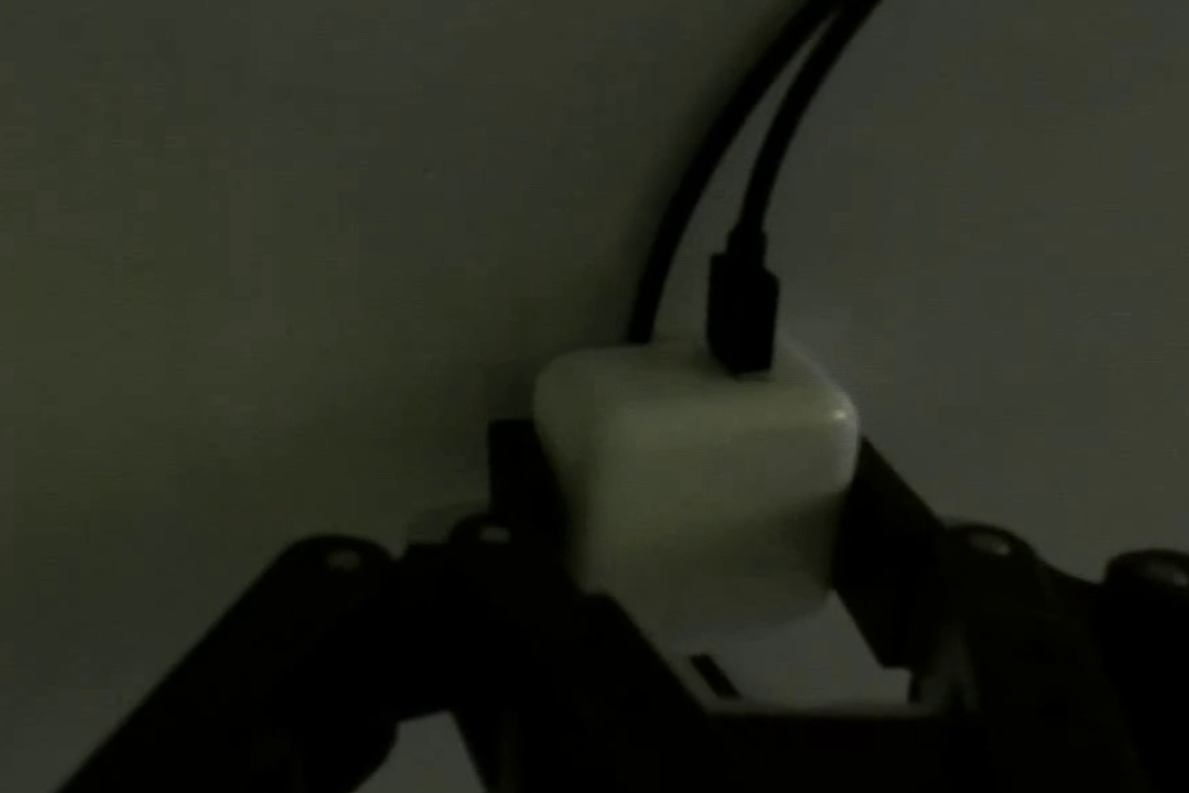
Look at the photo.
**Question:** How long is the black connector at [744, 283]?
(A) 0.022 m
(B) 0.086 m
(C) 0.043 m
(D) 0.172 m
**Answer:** A

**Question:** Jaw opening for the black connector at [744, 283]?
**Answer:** 0.010 m.

